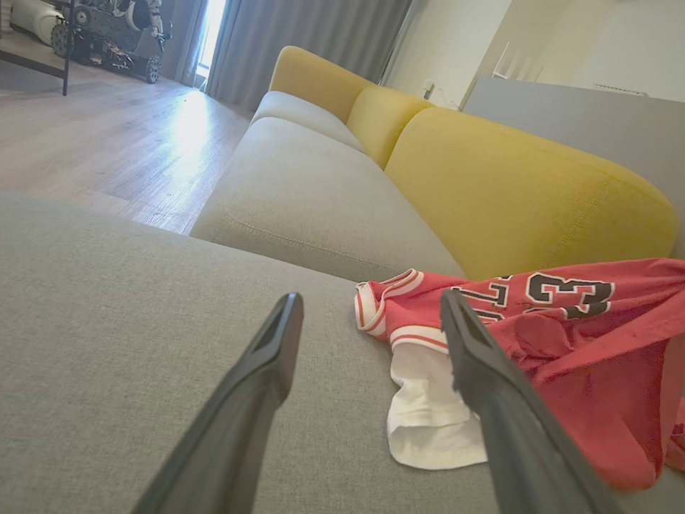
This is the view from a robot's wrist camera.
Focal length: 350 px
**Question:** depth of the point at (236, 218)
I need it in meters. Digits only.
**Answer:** 0.59

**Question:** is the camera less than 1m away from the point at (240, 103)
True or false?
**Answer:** False.

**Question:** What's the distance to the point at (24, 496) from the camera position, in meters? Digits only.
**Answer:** 0.15

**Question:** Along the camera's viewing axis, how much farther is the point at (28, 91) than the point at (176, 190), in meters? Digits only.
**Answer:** 0.30

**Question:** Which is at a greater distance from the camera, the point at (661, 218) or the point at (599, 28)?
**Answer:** point at (599, 28)

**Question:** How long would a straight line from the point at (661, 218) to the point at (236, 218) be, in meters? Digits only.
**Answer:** 0.80

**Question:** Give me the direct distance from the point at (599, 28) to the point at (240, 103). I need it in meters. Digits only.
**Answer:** 2.94

